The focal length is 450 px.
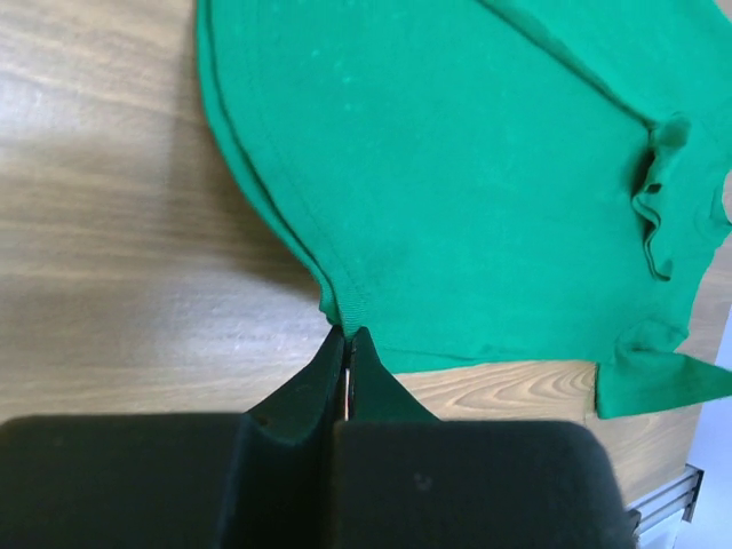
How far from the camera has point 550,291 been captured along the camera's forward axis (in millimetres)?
355

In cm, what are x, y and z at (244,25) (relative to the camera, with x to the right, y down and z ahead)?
(-5.1, -10.3, 18.0)

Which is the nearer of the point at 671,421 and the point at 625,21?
the point at 625,21

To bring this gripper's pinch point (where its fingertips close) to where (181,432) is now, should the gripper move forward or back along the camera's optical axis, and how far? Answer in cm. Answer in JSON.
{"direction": "back", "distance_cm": 11.6}

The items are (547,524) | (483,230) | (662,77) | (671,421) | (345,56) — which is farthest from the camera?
(671,421)

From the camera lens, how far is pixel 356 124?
0.216 m

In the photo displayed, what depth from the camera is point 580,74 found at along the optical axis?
1.048ft

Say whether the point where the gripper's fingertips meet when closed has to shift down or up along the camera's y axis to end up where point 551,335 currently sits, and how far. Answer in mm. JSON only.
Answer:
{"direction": "down", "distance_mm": 30}

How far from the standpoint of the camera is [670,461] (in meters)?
0.672

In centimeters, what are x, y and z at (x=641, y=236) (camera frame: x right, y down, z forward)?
(26.1, -4.3, 42.7)

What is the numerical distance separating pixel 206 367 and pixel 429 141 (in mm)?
164

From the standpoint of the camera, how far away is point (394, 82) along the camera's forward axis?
8.77 inches

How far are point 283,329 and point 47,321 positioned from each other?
9.8 centimetres

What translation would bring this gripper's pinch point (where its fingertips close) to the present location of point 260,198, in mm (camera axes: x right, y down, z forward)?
(-40, -51, 40)

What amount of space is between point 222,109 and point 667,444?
0.741 m

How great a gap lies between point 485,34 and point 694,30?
11.18 inches

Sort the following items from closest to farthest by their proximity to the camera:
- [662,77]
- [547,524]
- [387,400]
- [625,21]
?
[547,524] → [387,400] → [625,21] → [662,77]

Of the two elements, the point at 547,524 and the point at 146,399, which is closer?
the point at 547,524

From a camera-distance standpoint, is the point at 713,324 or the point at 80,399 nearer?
the point at 80,399

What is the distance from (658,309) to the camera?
479 millimetres

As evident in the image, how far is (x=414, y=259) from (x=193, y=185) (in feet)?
0.410

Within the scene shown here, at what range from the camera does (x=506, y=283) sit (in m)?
0.318

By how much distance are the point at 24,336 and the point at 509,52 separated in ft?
0.935

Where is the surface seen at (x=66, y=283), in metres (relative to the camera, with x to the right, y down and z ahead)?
(-0.114, 0.001, 0.167)

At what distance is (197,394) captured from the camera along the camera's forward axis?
207 millimetres

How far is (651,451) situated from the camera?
0.607 meters

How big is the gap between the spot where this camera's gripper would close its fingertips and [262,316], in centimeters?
8.2
